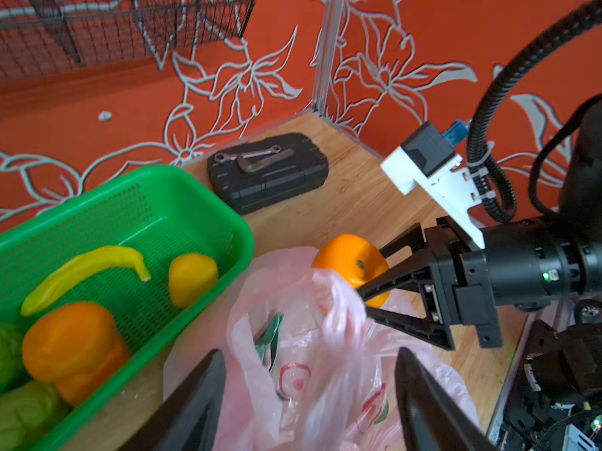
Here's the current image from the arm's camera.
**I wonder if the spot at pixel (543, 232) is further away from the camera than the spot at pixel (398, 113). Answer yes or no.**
no

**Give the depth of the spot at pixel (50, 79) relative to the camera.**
Estimated at 385 millimetres.

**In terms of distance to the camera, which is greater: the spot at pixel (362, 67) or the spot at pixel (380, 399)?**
The spot at pixel (362, 67) is farther.

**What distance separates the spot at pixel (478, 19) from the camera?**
The camera is 467 millimetres from the spot at pixel (478, 19).

